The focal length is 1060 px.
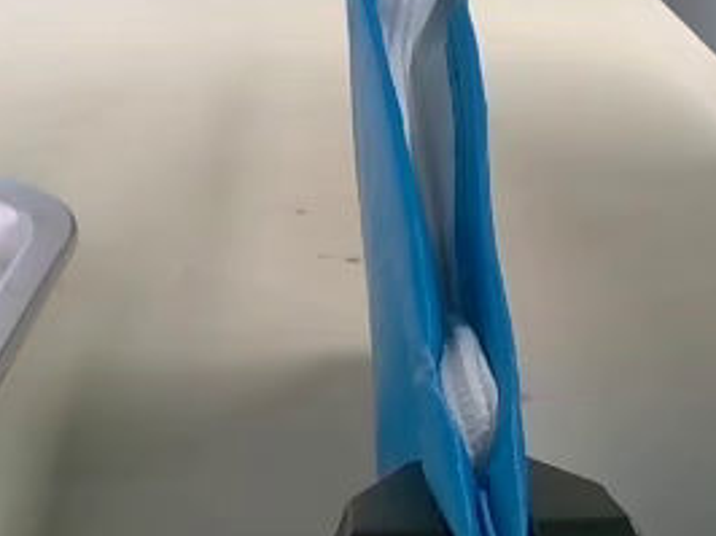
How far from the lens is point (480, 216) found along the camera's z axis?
0.337 feet

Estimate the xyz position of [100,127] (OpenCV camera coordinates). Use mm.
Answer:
(-97, -52, 410)

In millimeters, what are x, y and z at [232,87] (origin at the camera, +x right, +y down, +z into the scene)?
(-52, -74, 449)

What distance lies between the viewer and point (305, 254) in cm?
30.3

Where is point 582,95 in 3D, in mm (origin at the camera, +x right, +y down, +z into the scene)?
(91, -69, 436)

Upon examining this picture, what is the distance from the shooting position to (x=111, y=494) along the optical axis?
20.7cm

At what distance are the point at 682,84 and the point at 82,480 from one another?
0.32m

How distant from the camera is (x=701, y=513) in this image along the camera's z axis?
19.8cm

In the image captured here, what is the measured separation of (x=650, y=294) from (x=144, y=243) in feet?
0.47

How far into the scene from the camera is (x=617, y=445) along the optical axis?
219mm

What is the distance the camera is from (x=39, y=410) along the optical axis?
235 millimetres

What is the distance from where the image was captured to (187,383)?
0.796 feet

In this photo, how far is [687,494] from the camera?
203 millimetres

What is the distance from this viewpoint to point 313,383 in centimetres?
24.0

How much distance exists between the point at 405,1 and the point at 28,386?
15.3 cm
